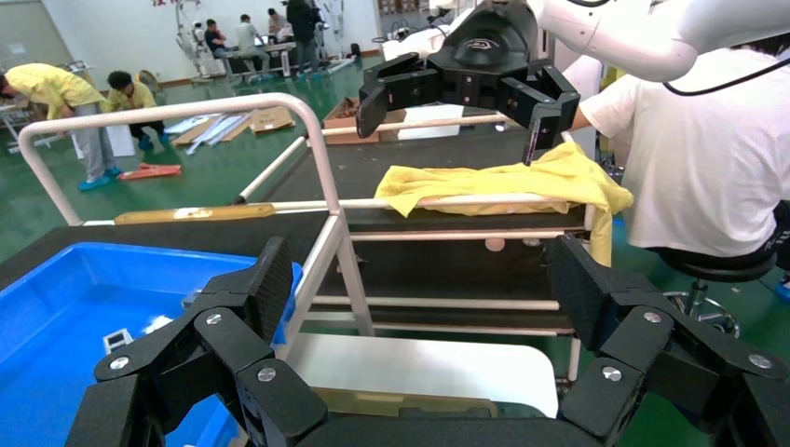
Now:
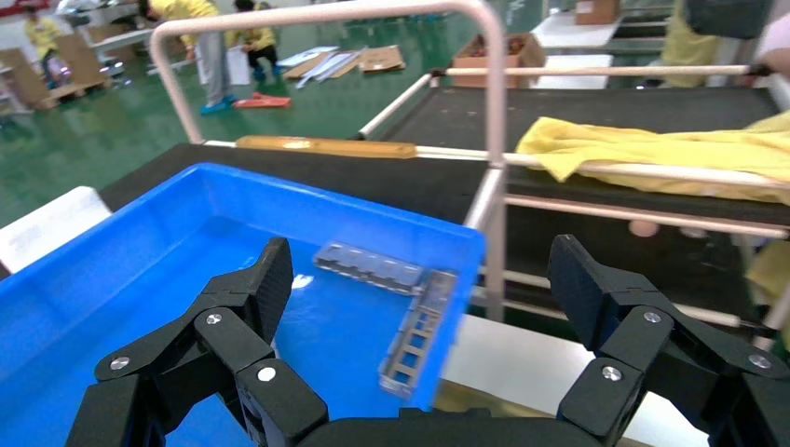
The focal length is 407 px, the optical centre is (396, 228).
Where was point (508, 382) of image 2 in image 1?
[364, 379]
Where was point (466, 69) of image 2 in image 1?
[334, 129]
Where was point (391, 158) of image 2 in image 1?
[254, 217]
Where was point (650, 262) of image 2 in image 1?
[500, 270]
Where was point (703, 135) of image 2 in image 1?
[508, 168]
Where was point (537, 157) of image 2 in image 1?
[386, 200]
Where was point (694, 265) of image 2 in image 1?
[533, 268]
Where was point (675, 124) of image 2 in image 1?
[496, 160]
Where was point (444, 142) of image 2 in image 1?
[318, 195]
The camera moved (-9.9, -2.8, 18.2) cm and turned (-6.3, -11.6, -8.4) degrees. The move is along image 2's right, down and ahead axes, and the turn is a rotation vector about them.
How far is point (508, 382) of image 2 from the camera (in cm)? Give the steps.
Same point in image 1: (364, 379)
Lens distortion: small
Corrected for the turn = (364, 379) rotated by (6.3, 11.6, 8.4) degrees = (428, 330)
Disparity in x = 428 - 508 = -80 px
Pixels from centre = 428 - 396 = 32 px
Depth = (focal length * move right - pixels from centre * move ahead) / disparity = (407 * (-9.9) - 32 * 18.2) / (-80) = (-4029.3 - 582.4) / (-80) = -4611.7 / (-80) = 57.6 cm
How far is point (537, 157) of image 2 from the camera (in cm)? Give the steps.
Same point in image 1: (386, 200)
Lens distortion: small
Corrected for the turn = (386, 200) rotated by (6.3, 11.6, 8.4) degrees = (477, 159)
Disparity in x = 477 - 537 = -60 px
Pixels from centre = 477 - 396 = 81 px
Depth = (focal length * move right - pixels from centre * move ahead) / disparity = (407 * (-9.9) - 81 * 18.2) / (-60) = (-4029.3 - 1474.2) / (-60) = -5503.5 / (-60) = 91.7 cm
